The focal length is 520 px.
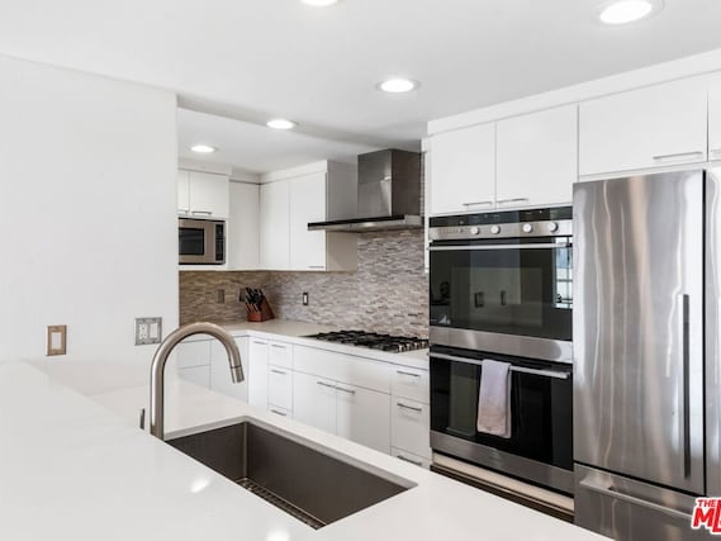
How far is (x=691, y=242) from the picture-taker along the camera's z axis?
191cm

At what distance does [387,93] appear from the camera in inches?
92.3

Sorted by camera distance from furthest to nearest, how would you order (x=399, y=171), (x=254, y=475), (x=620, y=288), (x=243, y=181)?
1. (x=243, y=181)
2. (x=399, y=171)
3. (x=620, y=288)
4. (x=254, y=475)

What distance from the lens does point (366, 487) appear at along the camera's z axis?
4.41ft

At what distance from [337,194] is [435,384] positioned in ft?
6.01

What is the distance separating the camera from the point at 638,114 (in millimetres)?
2095

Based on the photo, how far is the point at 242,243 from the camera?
14.6 feet

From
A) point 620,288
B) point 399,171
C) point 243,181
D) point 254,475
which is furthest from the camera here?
point 243,181

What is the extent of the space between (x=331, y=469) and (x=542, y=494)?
4.48ft

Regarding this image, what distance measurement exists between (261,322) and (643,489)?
133 inches

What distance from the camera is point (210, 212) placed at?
416 centimetres

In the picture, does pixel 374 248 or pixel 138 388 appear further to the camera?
pixel 374 248

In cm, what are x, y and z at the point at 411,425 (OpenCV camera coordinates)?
(28, 87, 294)

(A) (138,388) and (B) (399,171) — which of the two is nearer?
(A) (138,388)

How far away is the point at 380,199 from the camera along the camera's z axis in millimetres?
3526

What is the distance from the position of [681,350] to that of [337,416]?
2082mm

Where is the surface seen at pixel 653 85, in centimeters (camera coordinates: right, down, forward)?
(114, -72, 206)

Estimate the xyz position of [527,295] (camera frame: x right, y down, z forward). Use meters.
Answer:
(0.76, 0.12, 2.40)

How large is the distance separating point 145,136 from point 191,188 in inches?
72.8

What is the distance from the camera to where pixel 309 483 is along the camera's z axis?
150 cm

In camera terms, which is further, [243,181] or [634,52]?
[243,181]

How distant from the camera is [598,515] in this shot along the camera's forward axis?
2.13 m

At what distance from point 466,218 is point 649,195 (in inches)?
33.5
